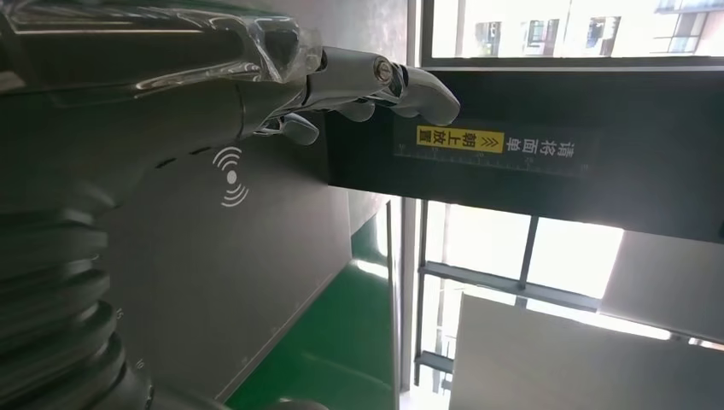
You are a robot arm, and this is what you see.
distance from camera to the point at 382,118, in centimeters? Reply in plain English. It's 48.0cm away.
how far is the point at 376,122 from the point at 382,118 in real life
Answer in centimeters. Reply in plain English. Looks like 1.0cm.
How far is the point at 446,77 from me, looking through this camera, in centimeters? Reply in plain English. It's roughly 42.7cm from the lens.
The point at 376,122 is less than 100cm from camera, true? Yes.
